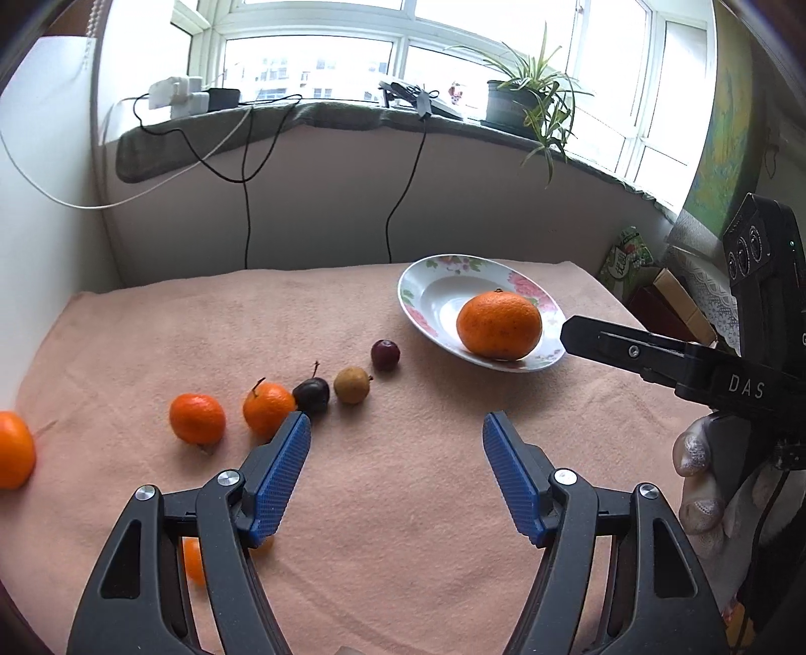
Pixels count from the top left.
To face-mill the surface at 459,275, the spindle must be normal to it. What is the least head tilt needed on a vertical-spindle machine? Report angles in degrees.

32

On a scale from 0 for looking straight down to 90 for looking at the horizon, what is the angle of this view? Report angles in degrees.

50

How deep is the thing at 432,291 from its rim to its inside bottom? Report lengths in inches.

1.1

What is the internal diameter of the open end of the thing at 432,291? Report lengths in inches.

6.3

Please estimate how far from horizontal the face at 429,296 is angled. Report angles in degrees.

33

